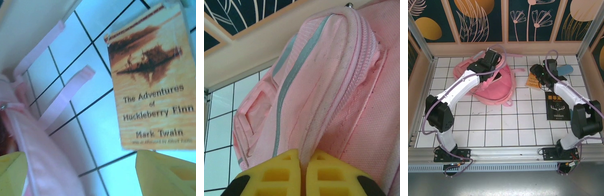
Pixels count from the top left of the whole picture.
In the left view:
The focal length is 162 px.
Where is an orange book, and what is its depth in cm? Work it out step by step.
Position in the image: (153, 77)
Edges: (146, 12), (168, 149)
Size in the image = sqrt((168 - 146)**2 + (149 - 12)**2) = 139 px
Actual size ~ 17.3 cm
Distance = focal length * actual size / size in the image = 162 * 17.3 / 139 = 20.2 cm
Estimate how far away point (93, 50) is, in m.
0.296
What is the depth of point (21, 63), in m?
0.437
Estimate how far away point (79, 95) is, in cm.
30.9
